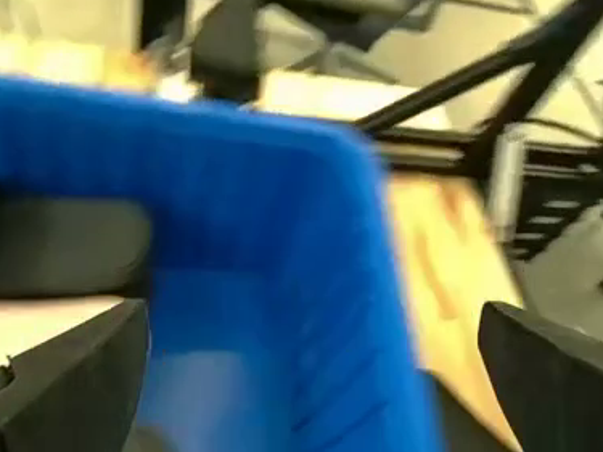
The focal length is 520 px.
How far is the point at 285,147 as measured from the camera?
1.318 ft

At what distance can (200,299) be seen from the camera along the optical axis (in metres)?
0.481

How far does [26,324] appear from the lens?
36.0cm

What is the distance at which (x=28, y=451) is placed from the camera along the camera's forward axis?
2.39 inches

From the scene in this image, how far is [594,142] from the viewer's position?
671mm

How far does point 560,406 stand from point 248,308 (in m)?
0.419

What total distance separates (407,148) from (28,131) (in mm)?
397

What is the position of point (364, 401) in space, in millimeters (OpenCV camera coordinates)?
(40, 114, 341)

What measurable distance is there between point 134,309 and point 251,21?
0.496 m

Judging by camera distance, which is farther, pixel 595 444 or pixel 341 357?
pixel 341 357

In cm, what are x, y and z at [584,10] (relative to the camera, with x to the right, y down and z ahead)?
(27.0, -20.6, 51.3)

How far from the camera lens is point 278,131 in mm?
392

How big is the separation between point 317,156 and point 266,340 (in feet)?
0.583

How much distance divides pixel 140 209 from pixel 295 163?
0.446 ft

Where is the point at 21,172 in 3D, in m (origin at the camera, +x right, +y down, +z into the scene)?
(-0.223, -0.042, 0.400)

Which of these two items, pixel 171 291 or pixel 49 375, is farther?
pixel 171 291

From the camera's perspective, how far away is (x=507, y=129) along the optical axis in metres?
0.611

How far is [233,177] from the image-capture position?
0.420m

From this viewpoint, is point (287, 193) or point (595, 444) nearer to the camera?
point (595, 444)

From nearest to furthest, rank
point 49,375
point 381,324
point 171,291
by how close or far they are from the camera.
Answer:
point 49,375 < point 381,324 < point 171,291

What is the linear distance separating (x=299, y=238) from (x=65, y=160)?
7.97 inches

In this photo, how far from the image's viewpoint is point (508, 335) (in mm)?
97

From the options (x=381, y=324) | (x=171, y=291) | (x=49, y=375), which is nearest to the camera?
(x=49, y=375)
